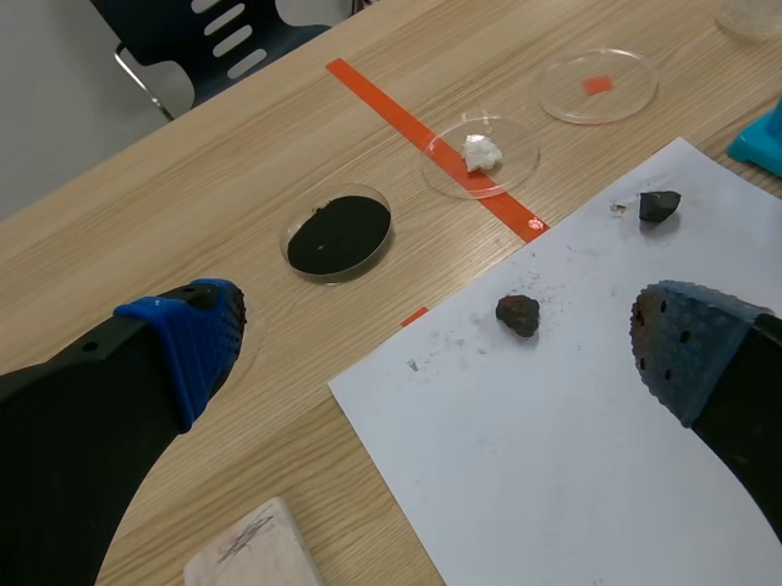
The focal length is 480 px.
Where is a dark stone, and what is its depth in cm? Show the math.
Location: (517, 311)
Endpoints: (496, 316), (538, 316)
Size in pixels = 538 - 496 = 42 px
Actual size ≈ 2.4 cm
Distance from the camera = focal length * actual size / size in pixels = 480 * 2.4 / 42 = 27.4 cm
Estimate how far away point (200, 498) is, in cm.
28.4
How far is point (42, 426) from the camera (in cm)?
6.2
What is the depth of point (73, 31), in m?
0.92
